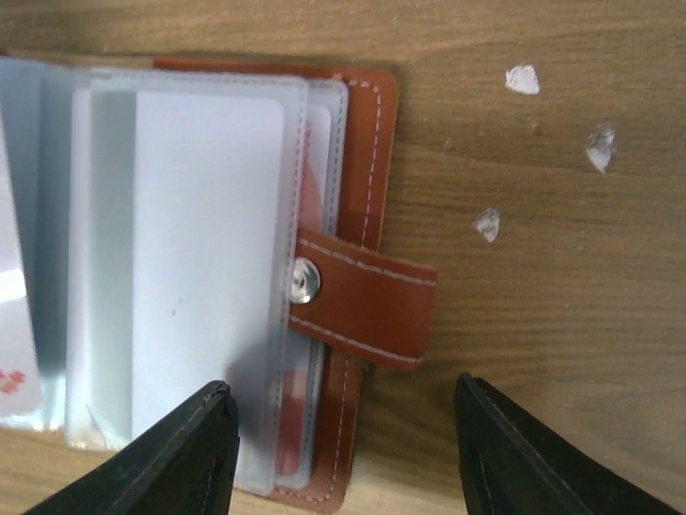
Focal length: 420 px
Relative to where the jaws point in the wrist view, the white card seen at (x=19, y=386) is 0.2 centimeters up.
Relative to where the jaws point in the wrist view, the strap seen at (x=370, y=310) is 2.4 centimeters up.
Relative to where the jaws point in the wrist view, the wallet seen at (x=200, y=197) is 4.3 centimeters up.
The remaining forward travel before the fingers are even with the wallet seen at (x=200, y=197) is 1.7 centimeters.
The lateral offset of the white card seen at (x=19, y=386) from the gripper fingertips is 7.7 centimeters to the left.
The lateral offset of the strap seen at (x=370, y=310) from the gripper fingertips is 0.5 centimeters to the right.
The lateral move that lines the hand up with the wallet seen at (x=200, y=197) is 3.2 centimeters to the left.
